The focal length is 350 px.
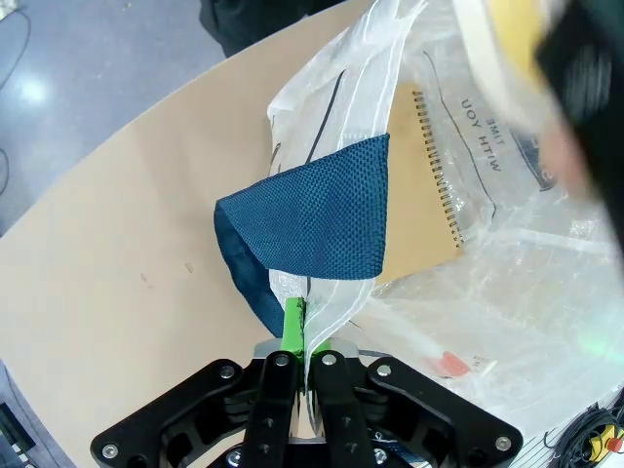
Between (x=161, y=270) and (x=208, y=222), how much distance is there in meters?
0.081

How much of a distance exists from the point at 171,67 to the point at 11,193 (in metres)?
0.965

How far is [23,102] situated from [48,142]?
0.316m

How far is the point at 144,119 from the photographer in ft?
1.251

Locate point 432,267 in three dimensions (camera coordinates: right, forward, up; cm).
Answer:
(13.1, 36.6, -3.1)

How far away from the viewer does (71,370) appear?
38.5cm

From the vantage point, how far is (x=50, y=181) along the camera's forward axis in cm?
123.4

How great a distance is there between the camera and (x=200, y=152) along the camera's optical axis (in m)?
0.388

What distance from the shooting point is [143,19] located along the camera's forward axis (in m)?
1.251

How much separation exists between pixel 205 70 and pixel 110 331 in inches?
47.63

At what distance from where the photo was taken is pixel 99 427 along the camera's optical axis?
15.35 inches

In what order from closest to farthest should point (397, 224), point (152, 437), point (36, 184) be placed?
1. point (152, 437)
2. point (397, 224)
3. point (36, 184)

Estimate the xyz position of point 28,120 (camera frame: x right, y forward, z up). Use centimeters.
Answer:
(-133.2, 121.1, 55.7)

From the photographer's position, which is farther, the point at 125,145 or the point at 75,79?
the point at 75,79

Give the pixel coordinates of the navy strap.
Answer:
(321, 219)

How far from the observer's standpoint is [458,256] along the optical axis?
1.172ft

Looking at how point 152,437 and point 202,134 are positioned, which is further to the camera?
point 202,134

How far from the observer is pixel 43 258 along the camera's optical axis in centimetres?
37.8
